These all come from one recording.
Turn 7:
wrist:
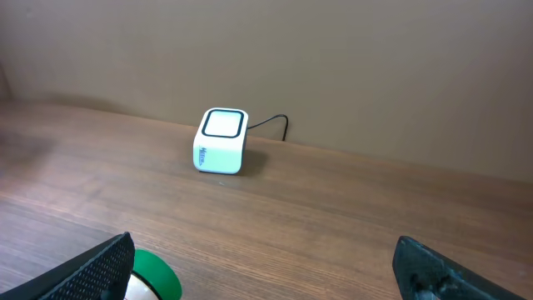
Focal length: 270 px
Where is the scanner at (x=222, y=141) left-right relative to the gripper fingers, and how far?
left 76mm
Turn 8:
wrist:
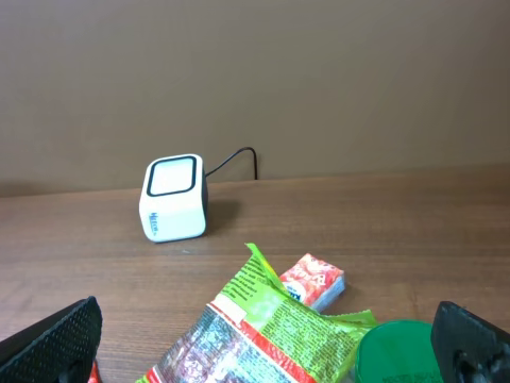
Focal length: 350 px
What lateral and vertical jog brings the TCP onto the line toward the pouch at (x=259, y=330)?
left 6mm, down 133mm
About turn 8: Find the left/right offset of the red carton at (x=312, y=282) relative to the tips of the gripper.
right 44mm
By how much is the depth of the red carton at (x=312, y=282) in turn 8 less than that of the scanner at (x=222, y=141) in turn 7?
149mm
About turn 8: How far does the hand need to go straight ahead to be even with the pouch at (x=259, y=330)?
121mm
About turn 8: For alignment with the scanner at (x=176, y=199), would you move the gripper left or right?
left
